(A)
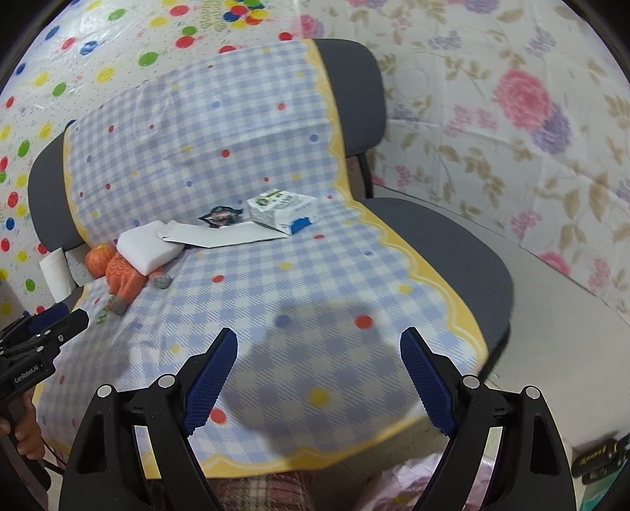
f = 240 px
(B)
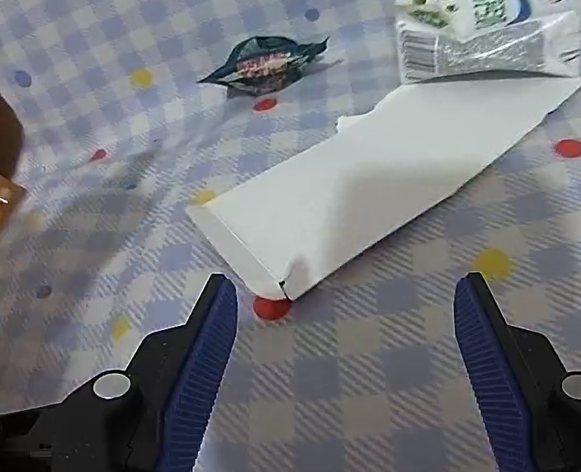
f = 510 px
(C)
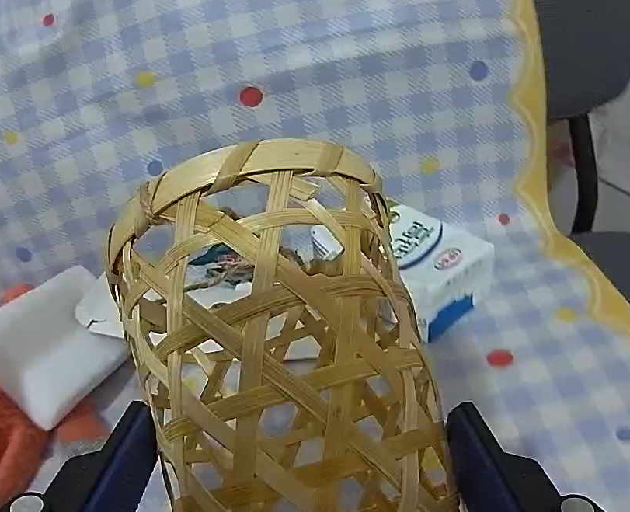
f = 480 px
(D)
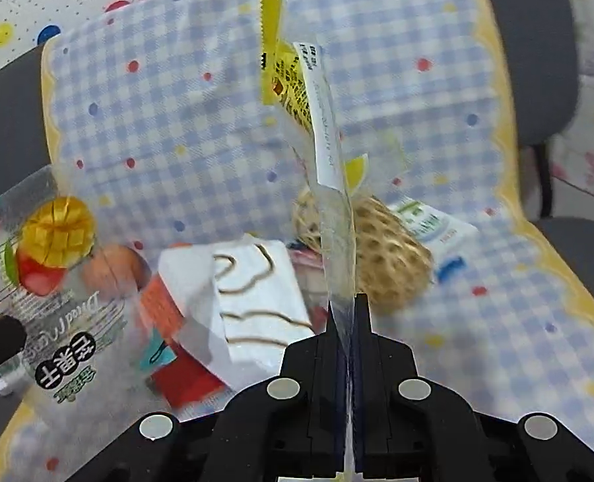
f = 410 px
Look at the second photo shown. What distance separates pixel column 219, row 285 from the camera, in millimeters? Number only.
114
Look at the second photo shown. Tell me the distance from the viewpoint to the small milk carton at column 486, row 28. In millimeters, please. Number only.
243
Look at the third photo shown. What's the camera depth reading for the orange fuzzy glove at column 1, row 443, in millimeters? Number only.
202
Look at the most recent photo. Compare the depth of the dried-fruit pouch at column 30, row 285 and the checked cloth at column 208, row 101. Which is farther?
checked cloth
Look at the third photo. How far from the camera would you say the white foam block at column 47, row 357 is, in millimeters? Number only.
236
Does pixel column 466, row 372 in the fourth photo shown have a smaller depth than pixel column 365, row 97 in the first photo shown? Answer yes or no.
yes
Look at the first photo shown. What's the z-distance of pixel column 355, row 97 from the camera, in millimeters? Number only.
367
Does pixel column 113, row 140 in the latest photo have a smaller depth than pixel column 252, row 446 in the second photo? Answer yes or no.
no
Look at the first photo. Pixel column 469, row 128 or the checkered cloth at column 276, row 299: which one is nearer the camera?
checkered cloth at column 276, row 299
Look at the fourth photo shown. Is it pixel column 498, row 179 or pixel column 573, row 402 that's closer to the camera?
pixel column 573, row 402
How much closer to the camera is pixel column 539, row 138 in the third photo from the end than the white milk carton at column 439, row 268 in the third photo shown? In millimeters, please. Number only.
50
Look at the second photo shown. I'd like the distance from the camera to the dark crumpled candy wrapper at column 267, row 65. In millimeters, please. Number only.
285
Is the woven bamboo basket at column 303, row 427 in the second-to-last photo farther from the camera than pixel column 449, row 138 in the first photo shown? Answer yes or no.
no
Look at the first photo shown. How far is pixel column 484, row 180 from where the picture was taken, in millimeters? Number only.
364
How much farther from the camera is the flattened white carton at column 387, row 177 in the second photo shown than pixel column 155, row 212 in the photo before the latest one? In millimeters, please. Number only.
120
